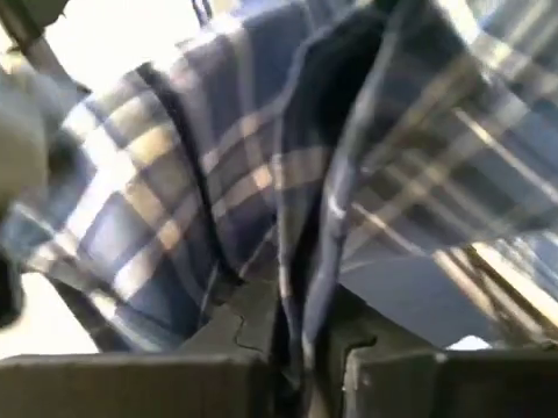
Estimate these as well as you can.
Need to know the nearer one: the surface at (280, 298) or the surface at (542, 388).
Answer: the surface at (542, 388)
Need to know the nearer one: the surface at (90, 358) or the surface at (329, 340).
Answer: the surface at (90, 358)
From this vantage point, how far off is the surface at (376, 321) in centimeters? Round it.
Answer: 7 centimeters
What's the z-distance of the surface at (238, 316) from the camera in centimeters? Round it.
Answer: 7 centimeters
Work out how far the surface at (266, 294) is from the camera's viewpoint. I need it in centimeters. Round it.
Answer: 8 centimeters
